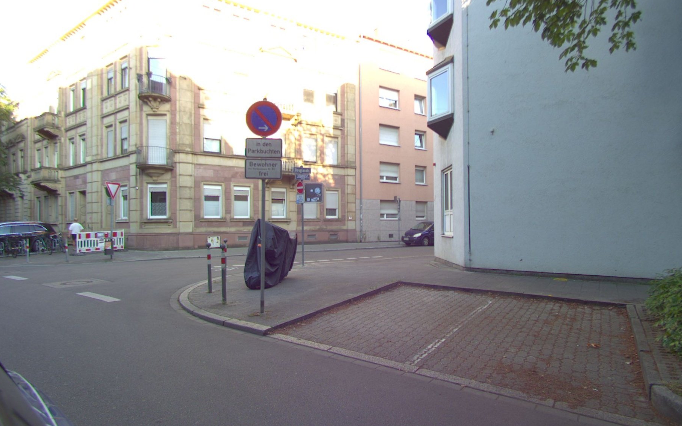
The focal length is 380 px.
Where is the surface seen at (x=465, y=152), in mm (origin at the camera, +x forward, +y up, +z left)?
(10059, 1579, -3336)

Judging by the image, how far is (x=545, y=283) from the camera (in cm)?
816

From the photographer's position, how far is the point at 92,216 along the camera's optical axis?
901 inches

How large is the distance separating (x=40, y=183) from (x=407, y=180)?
25.2m

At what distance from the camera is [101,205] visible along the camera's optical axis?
22.3 m

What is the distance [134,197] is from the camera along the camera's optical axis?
19861mm

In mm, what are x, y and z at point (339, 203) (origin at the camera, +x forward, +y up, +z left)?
(25506, 593, 79)

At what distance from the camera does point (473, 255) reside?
32.4ft

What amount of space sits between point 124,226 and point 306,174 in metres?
13.6

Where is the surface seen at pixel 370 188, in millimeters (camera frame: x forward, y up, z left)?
(26751, 1666, -2088)

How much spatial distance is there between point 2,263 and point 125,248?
207 inches

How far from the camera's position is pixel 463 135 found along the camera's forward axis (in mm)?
10160

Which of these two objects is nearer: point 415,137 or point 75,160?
point 75,160

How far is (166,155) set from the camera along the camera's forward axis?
19.8 m

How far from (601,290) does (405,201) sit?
21344mm

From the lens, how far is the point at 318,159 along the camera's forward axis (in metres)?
24.7

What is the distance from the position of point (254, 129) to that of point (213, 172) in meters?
16.0

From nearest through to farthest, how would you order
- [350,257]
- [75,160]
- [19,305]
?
[19,305] → [350,257] → [75,160]

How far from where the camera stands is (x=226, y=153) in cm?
2141

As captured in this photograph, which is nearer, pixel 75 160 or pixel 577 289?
pixel 577 289

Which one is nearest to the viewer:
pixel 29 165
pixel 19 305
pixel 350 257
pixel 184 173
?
pixel 19 305

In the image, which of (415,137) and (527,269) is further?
(415,137)

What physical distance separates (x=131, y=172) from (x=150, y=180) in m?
1.38
